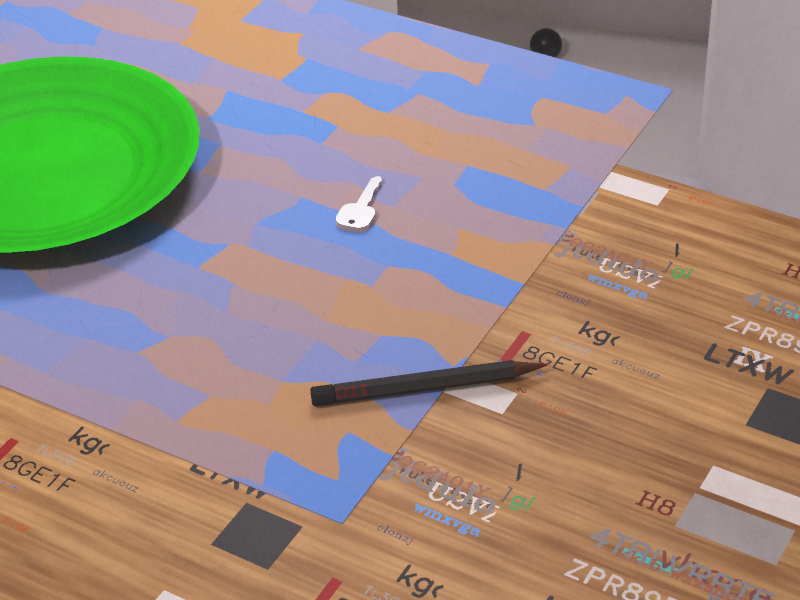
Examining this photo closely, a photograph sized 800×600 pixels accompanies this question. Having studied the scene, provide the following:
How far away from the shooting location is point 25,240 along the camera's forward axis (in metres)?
0.986

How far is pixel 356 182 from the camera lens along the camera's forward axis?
103.7 cm

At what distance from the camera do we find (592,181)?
1.030 m

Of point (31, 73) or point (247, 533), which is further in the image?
point (31, 73)

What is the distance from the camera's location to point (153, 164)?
104.1 centimetres

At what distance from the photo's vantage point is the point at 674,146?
222.2 centimetres

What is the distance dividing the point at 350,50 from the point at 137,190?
0.194 m

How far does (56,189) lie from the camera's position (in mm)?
1036

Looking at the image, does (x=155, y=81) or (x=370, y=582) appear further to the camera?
(x=155, y=81)

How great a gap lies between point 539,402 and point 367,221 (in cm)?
16.9

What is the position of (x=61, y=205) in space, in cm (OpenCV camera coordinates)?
(-19.5, -5.4, 102.5)

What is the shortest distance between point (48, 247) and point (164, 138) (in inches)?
4.76

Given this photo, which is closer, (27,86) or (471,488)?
(471,488)

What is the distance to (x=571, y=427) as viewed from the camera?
2.894 feet

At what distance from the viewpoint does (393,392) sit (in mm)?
897

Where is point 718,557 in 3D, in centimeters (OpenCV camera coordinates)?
(14.6, 11.8, 81.6)

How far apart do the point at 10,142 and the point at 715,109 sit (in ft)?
3.919

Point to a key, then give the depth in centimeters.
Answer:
(359,211), 101.1 centimeters
